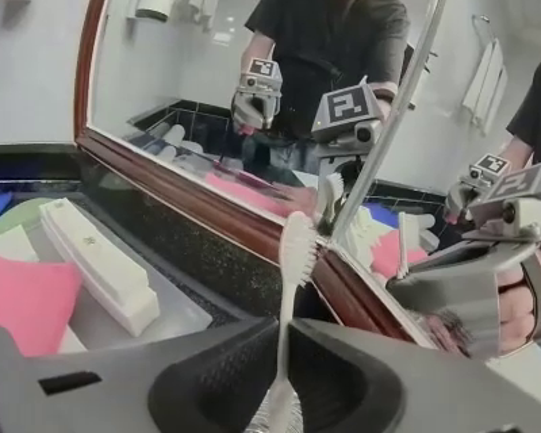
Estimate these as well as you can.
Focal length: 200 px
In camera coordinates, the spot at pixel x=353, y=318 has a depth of 121 millimeters.
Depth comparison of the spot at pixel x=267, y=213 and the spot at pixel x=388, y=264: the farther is the spot at pixel x=388, y=264.
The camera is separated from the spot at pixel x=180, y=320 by 162 millimeters.
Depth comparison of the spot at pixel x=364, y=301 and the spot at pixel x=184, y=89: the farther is the spot at pixel x=184, y=89.
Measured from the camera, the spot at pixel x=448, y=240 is 1081 millimeters away.
